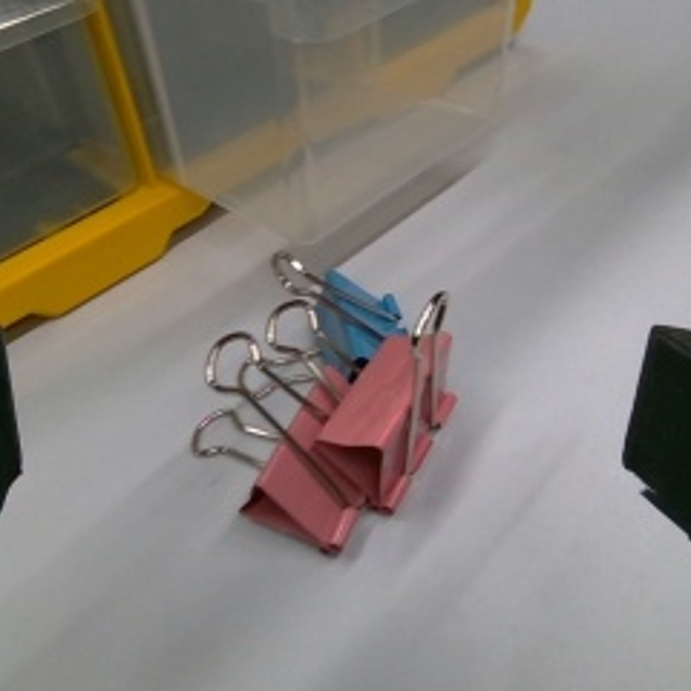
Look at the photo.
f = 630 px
How far away does the binder clip seen at (x=375, y=439) sit from the point where this was shot? No need to be exact. Tell me briefly. -> Looks like 14 cm.
Please tell me how long the binder clip seen at (x=375, y=439) is. No need to be exact. Tell me briefly. -> 5 cm or so.
